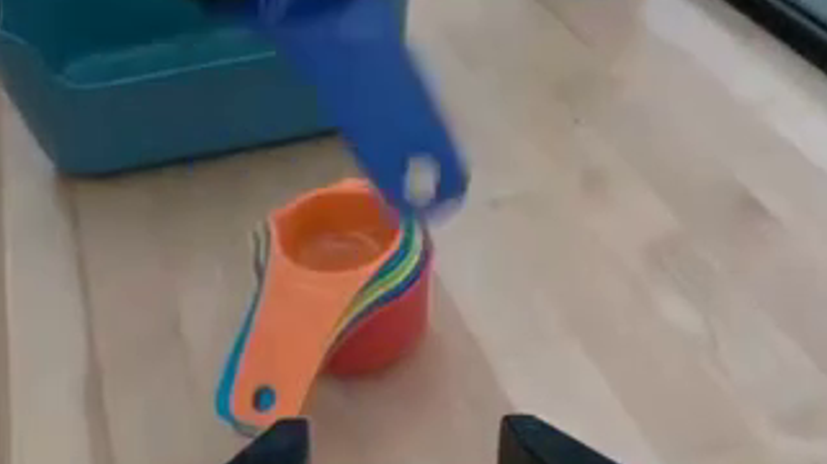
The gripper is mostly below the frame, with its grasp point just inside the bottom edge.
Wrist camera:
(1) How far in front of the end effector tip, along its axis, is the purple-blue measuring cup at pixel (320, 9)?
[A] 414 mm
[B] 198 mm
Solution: [B]
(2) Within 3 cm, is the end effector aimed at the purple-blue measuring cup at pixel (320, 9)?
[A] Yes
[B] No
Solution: [B]
